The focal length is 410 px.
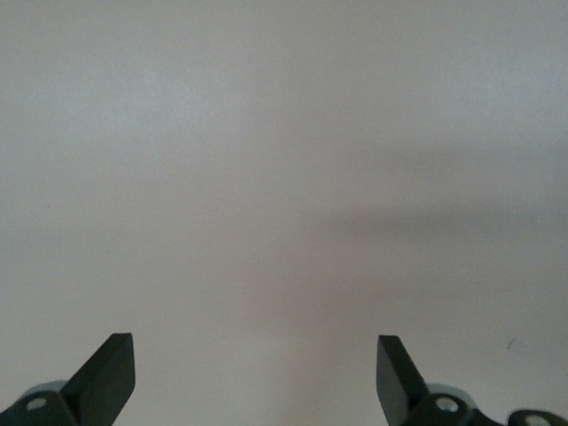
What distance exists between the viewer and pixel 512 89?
578 millimetres

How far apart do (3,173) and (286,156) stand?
427 millimetres

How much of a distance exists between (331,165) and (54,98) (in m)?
0.415

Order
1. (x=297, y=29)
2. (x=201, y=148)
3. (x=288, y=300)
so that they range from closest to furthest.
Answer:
(x=297, y=29) < (x=201, y=148) < (x=288, y=300)

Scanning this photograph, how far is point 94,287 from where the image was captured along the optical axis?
0.648 meters

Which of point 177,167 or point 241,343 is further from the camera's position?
point 241,343

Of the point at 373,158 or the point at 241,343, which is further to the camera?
the point at 241,343

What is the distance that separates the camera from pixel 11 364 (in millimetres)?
679

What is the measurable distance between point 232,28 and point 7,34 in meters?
0.321

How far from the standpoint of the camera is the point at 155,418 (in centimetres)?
69.4

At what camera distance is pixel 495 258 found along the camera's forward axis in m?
0.629

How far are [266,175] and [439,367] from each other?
41.5 cm

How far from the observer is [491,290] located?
64.0 cm

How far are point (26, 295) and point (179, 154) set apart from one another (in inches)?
13.41

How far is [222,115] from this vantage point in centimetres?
59.1

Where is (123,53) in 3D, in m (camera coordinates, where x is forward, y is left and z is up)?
(0.576, 0.228, 0.226)

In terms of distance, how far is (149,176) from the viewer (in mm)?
611

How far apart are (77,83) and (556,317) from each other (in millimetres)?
808

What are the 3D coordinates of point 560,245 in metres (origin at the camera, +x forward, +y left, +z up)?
(0.624, -0.418, -0.049)

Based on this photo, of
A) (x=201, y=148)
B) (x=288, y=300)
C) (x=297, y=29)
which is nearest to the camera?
(x=297, y=29)

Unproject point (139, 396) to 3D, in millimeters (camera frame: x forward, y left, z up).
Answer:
(686, 241, -305)

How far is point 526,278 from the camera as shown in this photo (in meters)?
0.635
